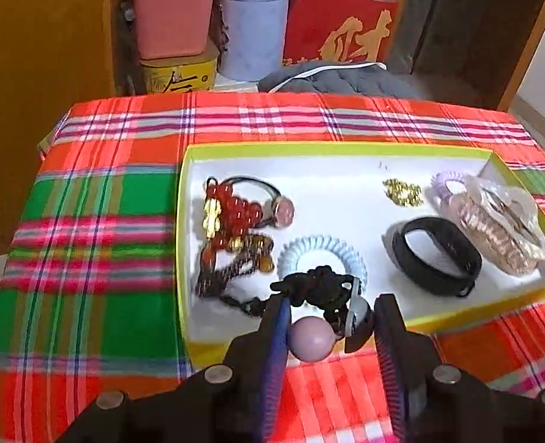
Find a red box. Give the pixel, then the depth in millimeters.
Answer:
[339,32], 1030 millimeters

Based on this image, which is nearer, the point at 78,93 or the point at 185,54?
the point at 78,93

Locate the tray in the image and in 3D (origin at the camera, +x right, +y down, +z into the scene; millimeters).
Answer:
[339,149], at (51, -56, 278)

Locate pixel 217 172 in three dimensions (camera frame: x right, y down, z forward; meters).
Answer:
(-0.041, -0.036, 0.271)

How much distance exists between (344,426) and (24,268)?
0.221m

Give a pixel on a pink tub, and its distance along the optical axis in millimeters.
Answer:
[172, 20], 735 millimeters

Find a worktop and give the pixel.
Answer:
(339, 418)

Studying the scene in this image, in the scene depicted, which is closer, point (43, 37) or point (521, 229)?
point (521, 229)

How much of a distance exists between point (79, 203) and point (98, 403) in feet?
0.708

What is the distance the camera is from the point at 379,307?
0.365 feet

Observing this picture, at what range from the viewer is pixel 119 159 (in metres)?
0.290

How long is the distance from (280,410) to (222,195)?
0.128 m

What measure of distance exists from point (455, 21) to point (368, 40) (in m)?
0.924

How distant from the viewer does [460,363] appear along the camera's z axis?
189mm

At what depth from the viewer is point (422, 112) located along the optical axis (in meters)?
0.396

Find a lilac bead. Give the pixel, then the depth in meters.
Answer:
(310,341), 0.110 meters

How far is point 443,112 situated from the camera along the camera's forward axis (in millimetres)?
406

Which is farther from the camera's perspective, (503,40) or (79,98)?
(503,40)

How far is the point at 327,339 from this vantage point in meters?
0.112

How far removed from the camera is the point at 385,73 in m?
0.941

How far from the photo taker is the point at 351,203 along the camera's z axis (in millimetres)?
273

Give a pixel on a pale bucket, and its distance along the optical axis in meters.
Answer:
(252,32), 0.869 meters

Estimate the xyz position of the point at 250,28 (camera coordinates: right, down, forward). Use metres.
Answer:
(-0.073, -0.498, 0.861)
